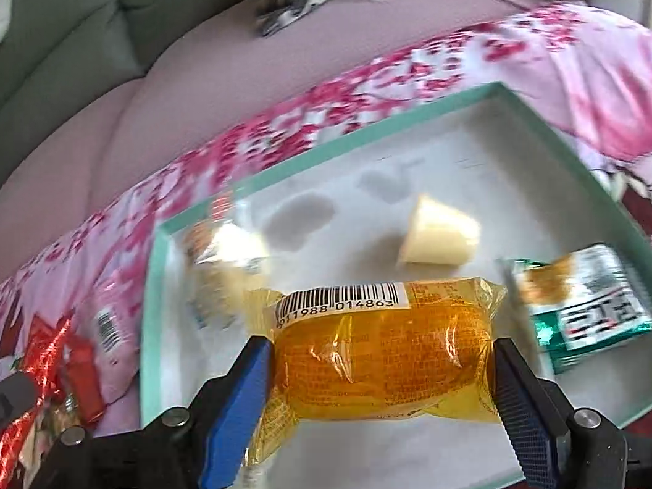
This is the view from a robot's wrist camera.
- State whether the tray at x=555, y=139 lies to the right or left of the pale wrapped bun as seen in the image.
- Right
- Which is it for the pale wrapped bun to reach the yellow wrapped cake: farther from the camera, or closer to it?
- Closer
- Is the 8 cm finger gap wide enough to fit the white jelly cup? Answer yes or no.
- Yes
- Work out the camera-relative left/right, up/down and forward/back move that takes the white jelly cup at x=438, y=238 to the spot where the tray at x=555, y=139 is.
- Right: 8.1 cm, up: 6.3 cm, forward: 2.1 cm
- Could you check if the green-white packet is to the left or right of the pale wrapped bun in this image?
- Right
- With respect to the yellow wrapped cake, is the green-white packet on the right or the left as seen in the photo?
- Right
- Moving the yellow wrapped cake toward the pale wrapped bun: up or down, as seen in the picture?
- Up
